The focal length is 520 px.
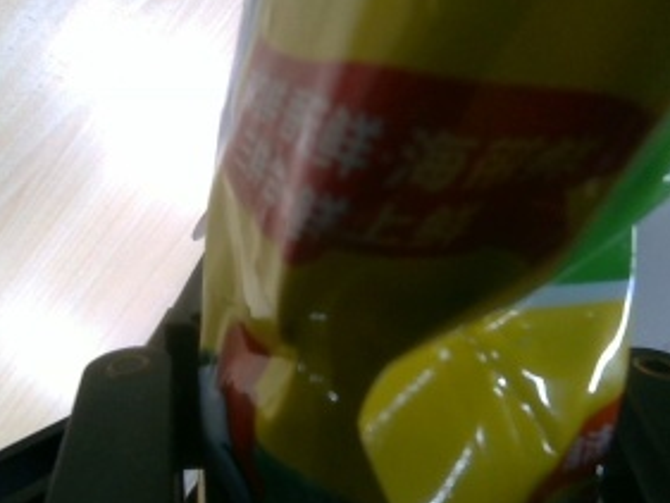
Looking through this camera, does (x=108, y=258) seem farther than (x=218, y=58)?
Yes

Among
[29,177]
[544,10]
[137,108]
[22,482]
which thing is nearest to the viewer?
[544,10]

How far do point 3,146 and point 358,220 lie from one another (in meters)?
0.219

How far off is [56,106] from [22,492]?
0.206m

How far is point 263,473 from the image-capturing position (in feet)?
0.213

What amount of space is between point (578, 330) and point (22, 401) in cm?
45.6

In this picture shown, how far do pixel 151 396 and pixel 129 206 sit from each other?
318 millimetres

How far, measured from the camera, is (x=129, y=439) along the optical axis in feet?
0.203

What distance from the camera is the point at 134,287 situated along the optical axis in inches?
18.64

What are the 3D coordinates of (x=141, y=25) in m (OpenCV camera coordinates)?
(-0.094, -0.110, 0.245)

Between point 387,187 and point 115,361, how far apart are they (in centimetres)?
5.0

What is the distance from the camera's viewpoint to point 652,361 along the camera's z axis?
0.254ft

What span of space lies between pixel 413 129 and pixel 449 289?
0.019 metres

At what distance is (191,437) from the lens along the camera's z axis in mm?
74

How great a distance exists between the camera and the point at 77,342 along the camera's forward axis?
0.433m

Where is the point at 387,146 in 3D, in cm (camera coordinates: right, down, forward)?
(0.5, -1.0, 4.9)

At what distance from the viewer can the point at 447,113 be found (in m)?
0.047

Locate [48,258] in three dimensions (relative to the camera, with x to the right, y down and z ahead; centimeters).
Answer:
(-17.4, 0.4, 30.6)

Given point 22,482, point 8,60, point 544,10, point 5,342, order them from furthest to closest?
1. point 5,342
2. point 8,60
3. point 22,482
4. point 544,10

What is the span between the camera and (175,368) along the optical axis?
0.254 feet

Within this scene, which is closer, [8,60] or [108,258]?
[8,60]

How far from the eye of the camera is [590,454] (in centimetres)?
6.7
